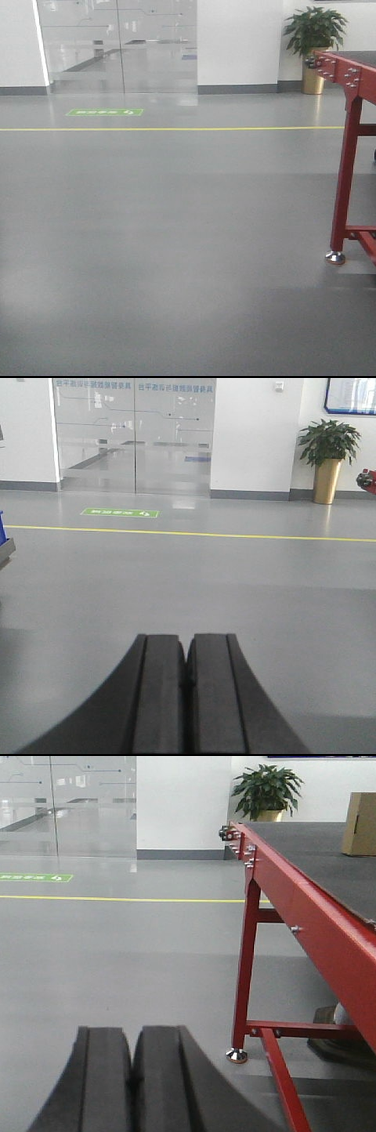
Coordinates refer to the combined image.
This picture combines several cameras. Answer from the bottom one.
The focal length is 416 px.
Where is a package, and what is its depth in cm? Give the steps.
Location: (370, 824)
Endpoints: (370, 792), (370, 855)
Apparent size = 855 - 792 = 63 px
Actual size ≈ 15.6 cm
Distance = focal length · actual size / apparent size = 416 · 15.6 / 63 = 103.0 cm
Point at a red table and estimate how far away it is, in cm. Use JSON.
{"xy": [316, 915], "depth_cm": 75.2}
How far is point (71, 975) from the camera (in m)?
2.096
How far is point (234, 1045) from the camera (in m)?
1.510
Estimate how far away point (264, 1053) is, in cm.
155.5
